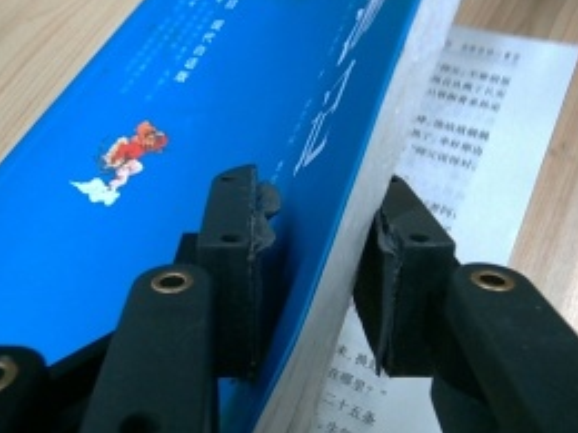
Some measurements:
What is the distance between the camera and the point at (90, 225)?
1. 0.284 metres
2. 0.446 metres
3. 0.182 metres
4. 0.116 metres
3

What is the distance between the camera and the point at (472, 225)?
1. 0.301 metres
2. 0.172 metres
2

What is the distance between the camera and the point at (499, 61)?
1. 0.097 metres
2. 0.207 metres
2

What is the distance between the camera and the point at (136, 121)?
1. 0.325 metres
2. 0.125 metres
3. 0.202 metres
3

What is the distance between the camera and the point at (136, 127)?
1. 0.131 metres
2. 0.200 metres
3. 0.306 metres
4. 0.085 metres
2

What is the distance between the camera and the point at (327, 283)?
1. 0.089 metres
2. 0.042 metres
1

